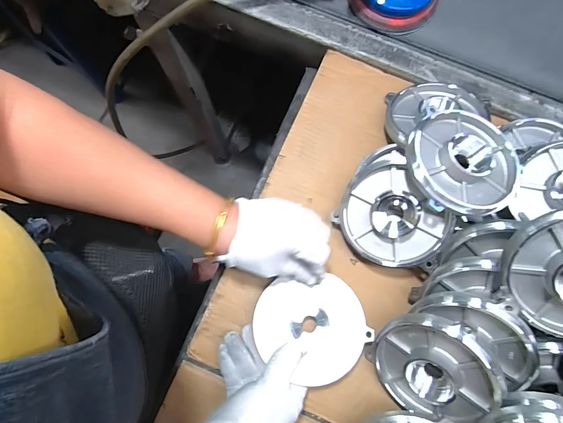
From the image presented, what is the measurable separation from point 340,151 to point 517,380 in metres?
0.287

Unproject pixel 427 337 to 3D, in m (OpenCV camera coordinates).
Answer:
(0.136, 0.116, 0.316)

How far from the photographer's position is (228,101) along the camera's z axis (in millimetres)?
1117

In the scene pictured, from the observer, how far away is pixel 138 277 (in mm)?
347

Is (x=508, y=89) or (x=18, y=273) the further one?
(x=508, y=89)

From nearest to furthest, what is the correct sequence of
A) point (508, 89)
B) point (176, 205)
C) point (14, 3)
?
point (176, 205) → point (508, 89) → point (14, 3)

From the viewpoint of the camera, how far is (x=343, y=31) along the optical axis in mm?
439

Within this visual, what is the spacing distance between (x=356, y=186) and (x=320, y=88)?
0.469 feet

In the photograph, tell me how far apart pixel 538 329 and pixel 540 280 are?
0.048 metres

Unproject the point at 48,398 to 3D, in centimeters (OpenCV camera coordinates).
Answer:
(-9.9, 7.9, 14.4)

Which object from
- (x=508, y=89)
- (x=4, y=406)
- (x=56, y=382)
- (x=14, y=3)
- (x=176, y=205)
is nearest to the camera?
(x=4, y=406)

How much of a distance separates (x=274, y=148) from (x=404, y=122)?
157 mm

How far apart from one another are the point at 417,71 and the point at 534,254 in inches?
10.23

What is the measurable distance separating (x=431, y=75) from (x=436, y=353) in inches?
12.97

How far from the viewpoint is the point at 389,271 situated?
386 millimetres

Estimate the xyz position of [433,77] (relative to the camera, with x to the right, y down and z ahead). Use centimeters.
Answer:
(19.0, -16.9, 42.8)

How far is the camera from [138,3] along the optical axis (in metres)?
0.462

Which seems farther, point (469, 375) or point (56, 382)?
point (469, 375)

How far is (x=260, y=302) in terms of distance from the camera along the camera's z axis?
0.360m

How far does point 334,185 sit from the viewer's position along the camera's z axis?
398 millimetres

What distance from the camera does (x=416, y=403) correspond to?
0.345m

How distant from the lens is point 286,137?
16.38 inches

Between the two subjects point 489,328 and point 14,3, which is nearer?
point 489,328
